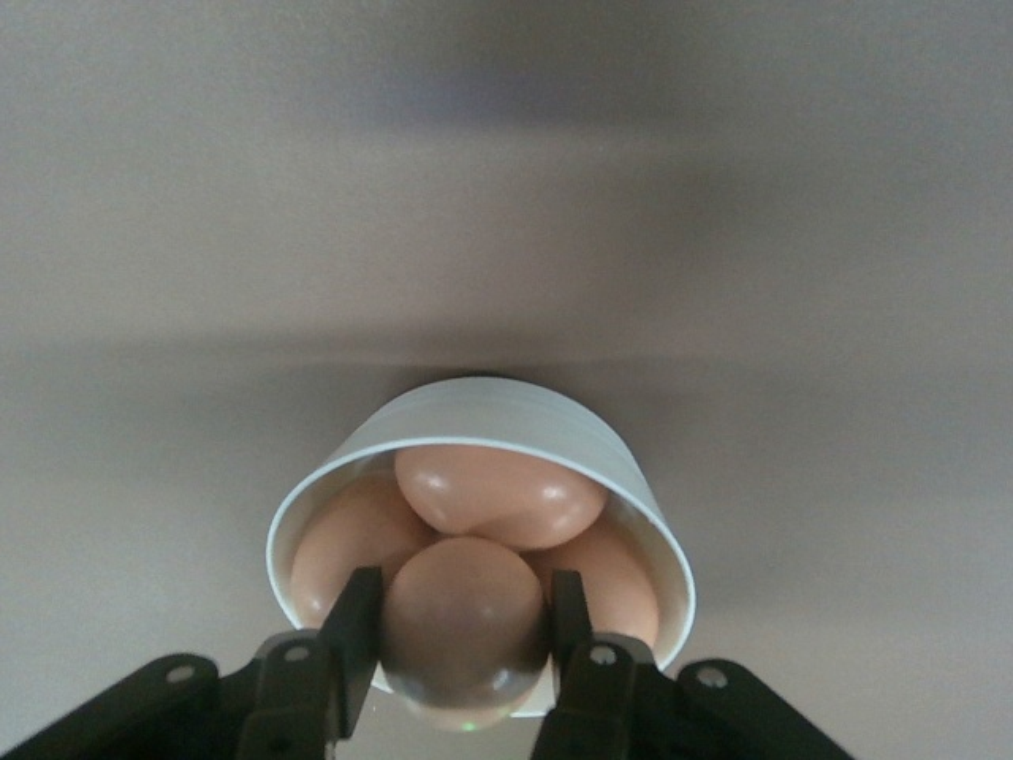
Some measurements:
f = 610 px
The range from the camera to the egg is 135 mm.
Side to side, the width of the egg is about 37 mm.
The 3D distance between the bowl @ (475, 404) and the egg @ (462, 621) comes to 52 mm.
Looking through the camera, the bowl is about 157 mm away.
